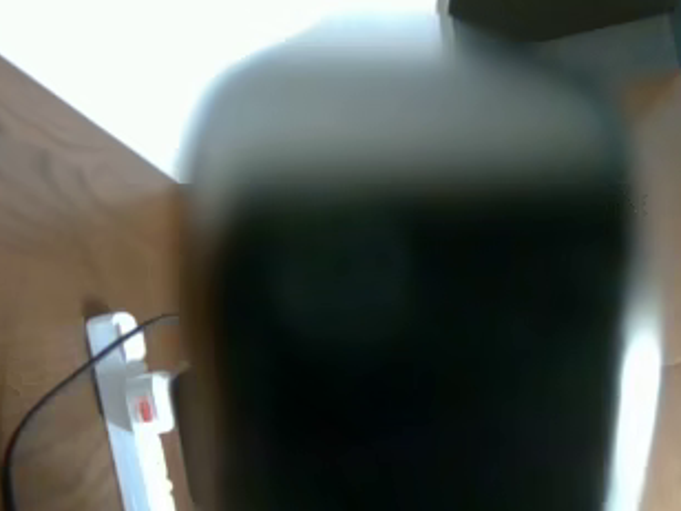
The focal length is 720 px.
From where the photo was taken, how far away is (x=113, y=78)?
70.2cm

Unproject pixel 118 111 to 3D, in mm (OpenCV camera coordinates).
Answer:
(-230, -149, 781)

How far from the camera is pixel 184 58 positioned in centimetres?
69.2

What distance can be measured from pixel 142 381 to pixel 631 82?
2.868 ft

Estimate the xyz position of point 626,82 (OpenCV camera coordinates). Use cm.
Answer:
(44.9, -27.0, 110.7)

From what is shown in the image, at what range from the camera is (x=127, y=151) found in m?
0.888

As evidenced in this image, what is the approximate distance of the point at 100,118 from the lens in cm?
78.7

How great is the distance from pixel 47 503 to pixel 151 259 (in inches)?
16.50

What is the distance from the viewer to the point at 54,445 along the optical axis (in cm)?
52.5

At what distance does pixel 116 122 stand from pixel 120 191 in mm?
75

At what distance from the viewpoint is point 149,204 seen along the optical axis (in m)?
0.929

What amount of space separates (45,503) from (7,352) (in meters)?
0.105

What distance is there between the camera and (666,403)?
98.4 centimetres

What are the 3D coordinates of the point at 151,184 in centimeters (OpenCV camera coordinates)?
(-24.3, -9.0, 96.5)

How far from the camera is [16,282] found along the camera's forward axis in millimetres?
533

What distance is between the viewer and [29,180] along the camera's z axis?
23.74 inches
